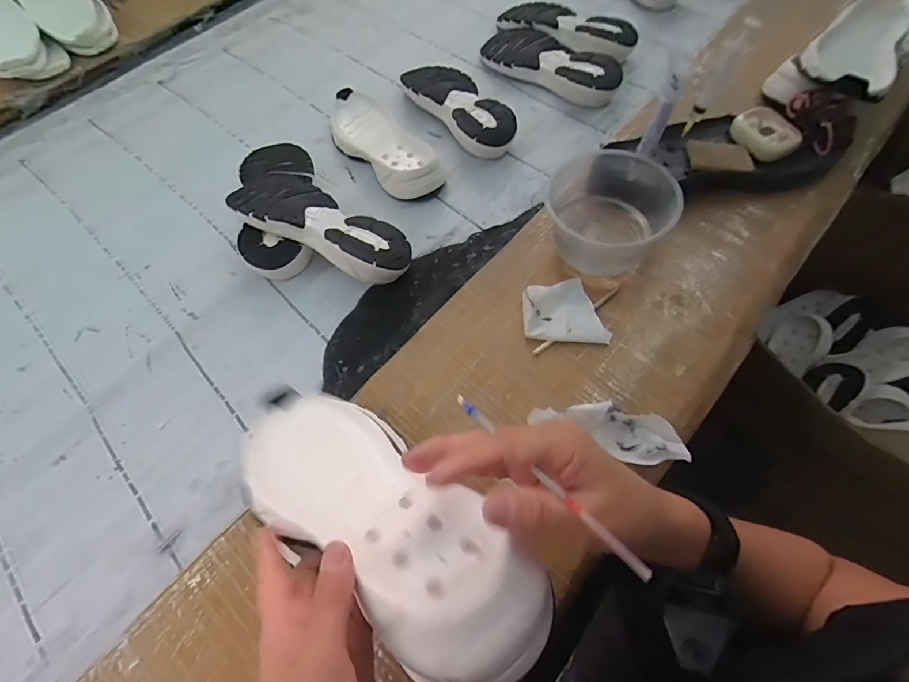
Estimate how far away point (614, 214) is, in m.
0.44
